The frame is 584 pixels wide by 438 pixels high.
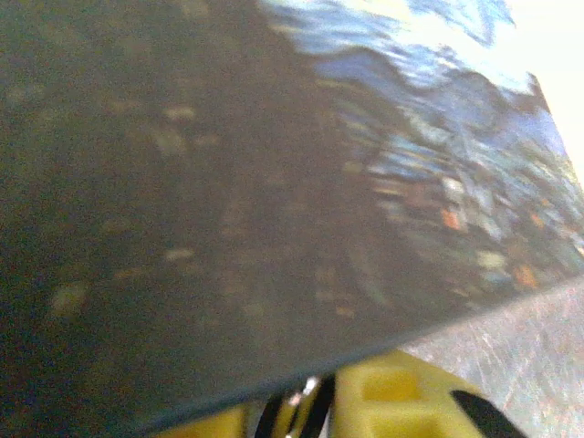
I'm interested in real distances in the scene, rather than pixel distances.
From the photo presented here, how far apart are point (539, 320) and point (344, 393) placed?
0.804 ft

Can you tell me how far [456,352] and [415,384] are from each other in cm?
12.2

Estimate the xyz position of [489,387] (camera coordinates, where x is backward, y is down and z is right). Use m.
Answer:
(-0.180, 0.085, 0.102)

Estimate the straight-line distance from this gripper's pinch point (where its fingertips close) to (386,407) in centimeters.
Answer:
3.8

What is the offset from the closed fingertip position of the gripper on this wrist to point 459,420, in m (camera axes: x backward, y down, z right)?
(0.038, -0.003, 0.026)

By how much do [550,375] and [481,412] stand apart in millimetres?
230

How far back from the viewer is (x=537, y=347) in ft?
0.752

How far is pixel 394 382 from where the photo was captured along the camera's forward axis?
71mm

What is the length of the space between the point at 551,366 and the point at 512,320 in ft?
0.167

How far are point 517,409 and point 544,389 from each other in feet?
0.139

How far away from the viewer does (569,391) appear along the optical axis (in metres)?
0.238

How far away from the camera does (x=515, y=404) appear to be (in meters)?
0.190

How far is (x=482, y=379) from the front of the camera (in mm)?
178

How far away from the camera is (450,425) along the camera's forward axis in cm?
5.6

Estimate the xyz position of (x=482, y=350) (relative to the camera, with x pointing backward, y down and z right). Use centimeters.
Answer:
(-18.6, 6.9, 10.2)

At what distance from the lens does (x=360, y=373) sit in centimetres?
7.0

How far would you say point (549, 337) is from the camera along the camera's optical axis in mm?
247

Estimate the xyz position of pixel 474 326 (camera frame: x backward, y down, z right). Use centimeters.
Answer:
(-18.9, 5.7, 10.0)

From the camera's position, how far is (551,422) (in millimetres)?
209

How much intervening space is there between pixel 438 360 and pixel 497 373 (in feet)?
0.179
